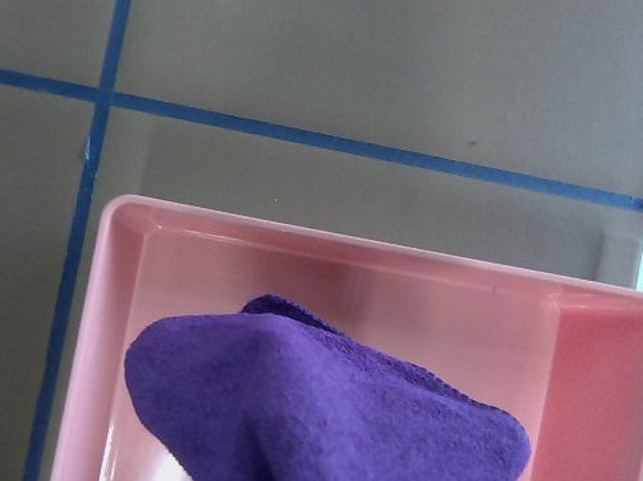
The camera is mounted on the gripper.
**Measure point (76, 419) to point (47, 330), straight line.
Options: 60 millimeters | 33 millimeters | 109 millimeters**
109 millimeters

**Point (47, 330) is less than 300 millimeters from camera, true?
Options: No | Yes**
No

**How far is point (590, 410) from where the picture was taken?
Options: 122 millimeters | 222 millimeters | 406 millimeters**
406 millimeters

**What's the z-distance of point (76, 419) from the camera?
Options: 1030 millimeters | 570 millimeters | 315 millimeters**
315 millimeters

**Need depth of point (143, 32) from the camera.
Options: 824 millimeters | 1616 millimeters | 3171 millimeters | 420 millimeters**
420 millimeters

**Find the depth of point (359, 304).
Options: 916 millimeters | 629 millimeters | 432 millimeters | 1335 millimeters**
432 millimeters

